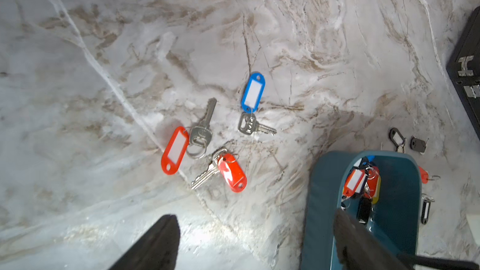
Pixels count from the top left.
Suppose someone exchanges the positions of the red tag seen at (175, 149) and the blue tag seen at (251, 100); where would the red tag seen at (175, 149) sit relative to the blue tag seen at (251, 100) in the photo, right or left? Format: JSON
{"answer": "right"}
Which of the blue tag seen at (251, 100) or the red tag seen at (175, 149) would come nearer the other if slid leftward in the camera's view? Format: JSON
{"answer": "the blue tag"}
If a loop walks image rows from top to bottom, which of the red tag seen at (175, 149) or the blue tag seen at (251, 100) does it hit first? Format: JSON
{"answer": "the blue tag"}
